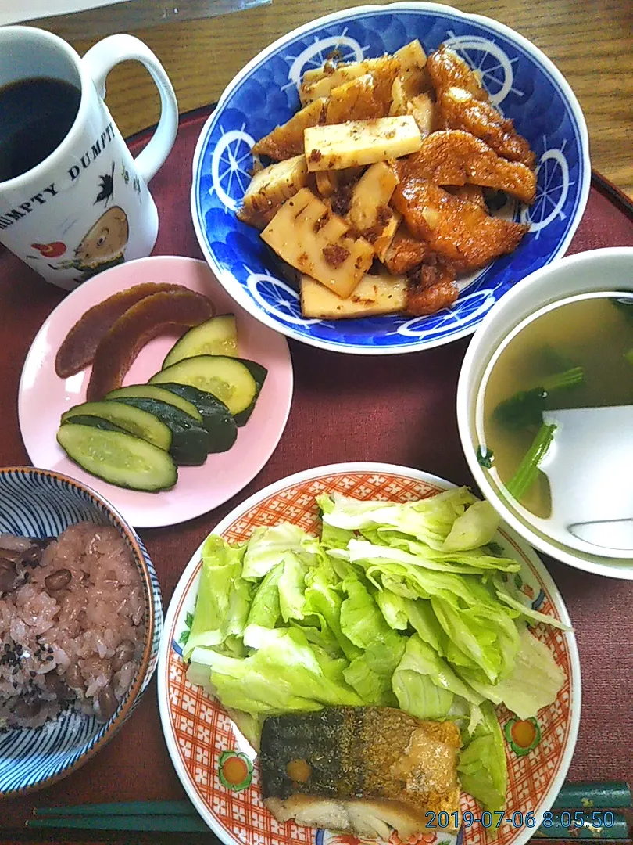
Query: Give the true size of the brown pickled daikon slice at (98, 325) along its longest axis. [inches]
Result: 2.5 in
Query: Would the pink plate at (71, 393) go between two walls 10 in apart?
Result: Yep
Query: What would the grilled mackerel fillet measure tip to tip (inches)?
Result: 3.1 in
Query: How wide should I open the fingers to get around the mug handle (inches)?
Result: 1.2 in
